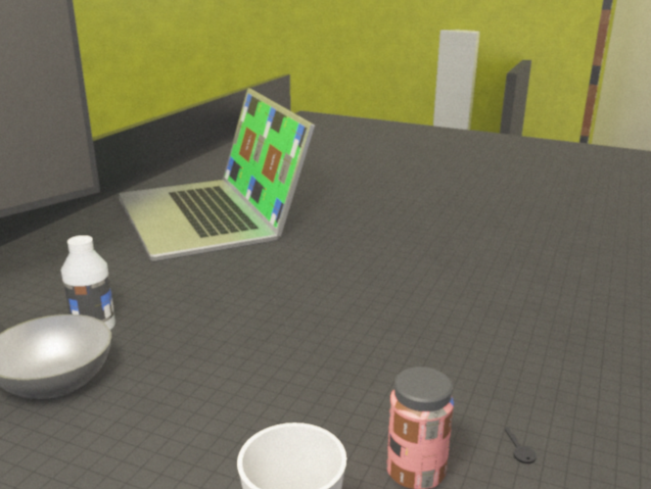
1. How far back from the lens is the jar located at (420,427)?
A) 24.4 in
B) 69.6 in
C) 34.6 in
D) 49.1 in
A)
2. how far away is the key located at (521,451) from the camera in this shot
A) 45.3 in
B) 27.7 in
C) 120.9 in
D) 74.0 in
B)
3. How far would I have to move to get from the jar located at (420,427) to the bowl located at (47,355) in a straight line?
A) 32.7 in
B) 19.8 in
B)
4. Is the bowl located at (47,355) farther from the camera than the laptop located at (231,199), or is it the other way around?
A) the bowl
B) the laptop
B)
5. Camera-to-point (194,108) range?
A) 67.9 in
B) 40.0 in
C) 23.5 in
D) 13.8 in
A)
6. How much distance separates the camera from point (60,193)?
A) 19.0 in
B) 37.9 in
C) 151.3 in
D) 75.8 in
B)
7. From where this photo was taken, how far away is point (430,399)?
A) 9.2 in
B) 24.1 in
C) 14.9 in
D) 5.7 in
B)
